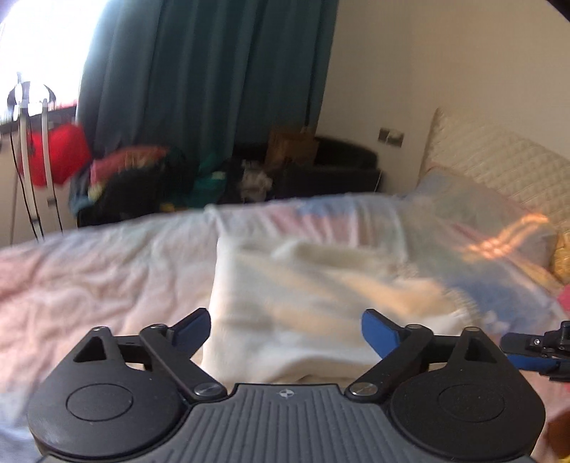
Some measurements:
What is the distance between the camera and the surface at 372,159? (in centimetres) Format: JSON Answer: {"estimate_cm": 149.5}
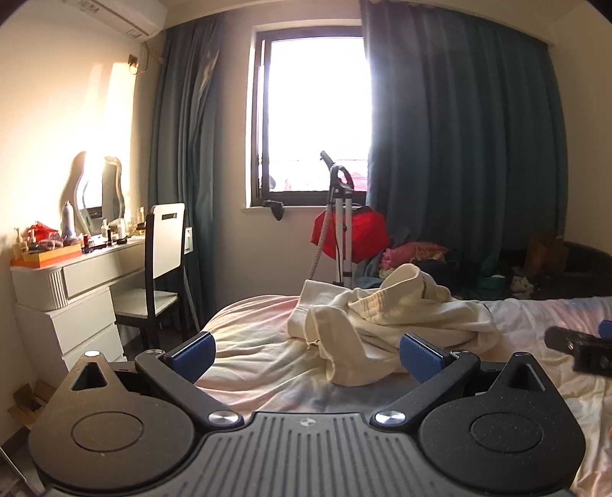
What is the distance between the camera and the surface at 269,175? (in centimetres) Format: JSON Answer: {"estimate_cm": 193.0}
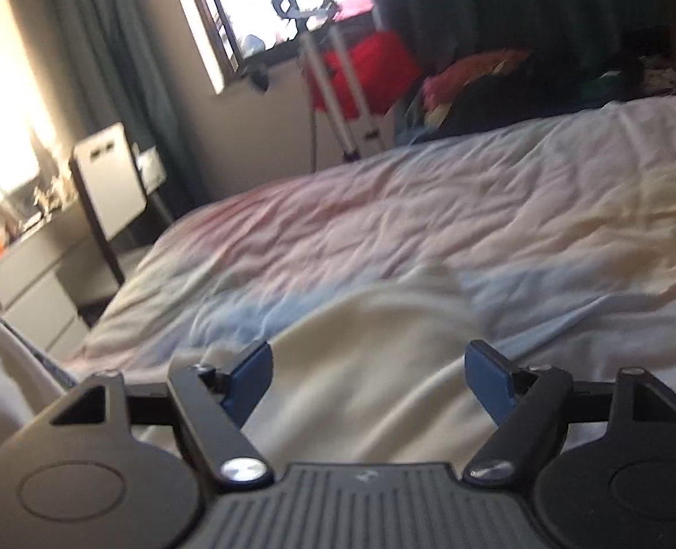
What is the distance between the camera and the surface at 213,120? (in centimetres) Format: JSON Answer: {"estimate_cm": 185.1}
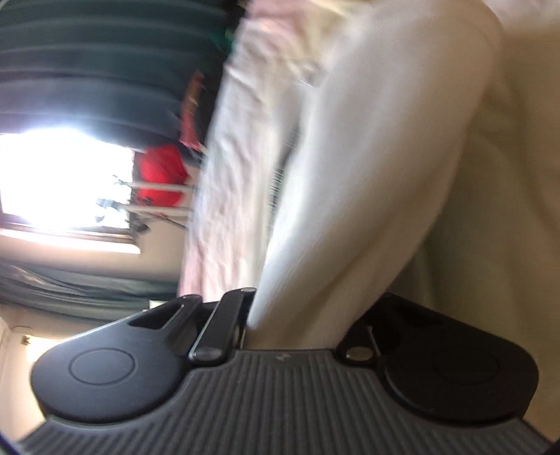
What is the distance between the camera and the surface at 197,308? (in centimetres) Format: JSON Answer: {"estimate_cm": 8.2}
